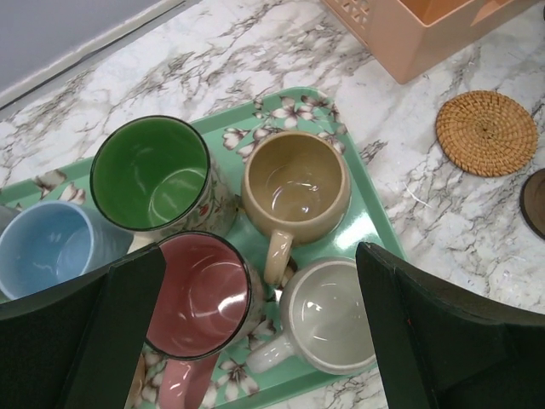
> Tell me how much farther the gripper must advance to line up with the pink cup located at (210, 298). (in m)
Approx. 0.064 meters.
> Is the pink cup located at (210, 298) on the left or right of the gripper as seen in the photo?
Left.
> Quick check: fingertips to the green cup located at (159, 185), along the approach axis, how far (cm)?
Approx. 17.0 centimeters.
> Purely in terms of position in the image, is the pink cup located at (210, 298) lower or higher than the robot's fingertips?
Lower.
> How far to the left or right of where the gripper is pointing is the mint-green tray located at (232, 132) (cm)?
4.2 centimeters to the left.
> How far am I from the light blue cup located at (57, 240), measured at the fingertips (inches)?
Approx. 11.6 inches.
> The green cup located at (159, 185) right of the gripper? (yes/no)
No.
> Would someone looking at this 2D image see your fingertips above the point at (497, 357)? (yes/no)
Yes.
